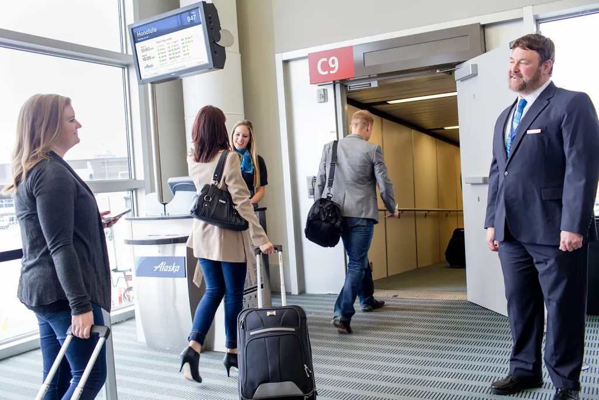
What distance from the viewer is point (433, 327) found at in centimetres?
403

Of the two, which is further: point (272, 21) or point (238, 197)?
point (272, 21)

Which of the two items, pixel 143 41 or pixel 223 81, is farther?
pixel 223 81

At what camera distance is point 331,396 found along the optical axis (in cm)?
285

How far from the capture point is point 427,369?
3158mm

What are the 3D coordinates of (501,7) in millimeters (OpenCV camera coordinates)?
(1680, -1595, 4359)

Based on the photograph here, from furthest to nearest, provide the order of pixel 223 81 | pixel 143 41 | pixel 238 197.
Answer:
pixel 223 81, pixel 143 41, pixel 238 197

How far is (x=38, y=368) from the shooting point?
372 cm

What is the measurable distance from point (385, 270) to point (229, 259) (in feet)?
14.0

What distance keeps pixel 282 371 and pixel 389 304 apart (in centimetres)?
264

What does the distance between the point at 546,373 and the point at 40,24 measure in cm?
467

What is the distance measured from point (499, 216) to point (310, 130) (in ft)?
9.74

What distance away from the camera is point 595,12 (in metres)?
4.08

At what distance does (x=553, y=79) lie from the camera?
4.30 m

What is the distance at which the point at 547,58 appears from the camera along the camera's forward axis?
2488 millimetres

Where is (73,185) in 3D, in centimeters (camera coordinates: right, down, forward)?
(-77, -5, 179)

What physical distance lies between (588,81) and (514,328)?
253 cm

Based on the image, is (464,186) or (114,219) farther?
(464,186)

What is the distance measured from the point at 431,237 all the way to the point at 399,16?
4.80 meters

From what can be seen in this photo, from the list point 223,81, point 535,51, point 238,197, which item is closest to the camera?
point 535,51

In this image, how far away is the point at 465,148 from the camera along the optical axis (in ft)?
14.8

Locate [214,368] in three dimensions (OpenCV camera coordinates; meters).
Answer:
(-0.55, 1.08, 3.38)

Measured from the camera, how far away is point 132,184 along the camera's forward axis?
5297 millimetres
